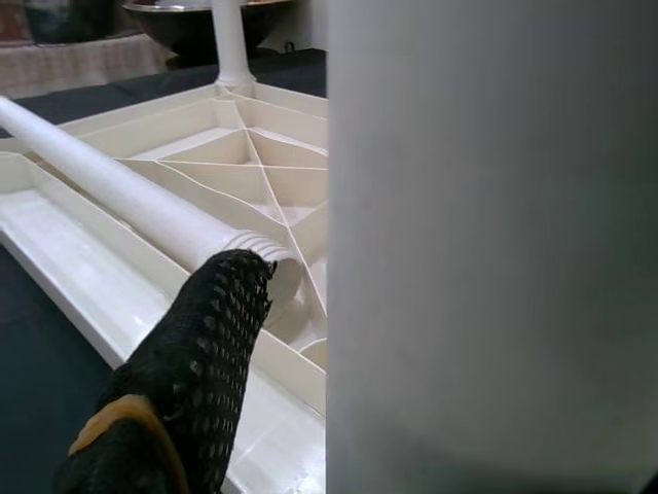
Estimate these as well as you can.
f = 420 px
Judging by eye, the point at (x=158, y=352) is 6.3 centimeters from the camera.
The point at (x=501, y=74) has a depth from the camera of 4.9 centimeters.
The image puts the point at (x=370, y=153) at a depth of 6.1 centimeters.
The distance from the camera to the point at (x=188, y=339) comes out to 6.5 centimeters.
The Euclidean distance from the point at (x=501, y=74) to the point at (x=384, y=212) measures 2.3 centimeters.
Straight-line distance, the point at (x=370, y=153) to the point at (x=475, y=368): 3.6 centimeters.
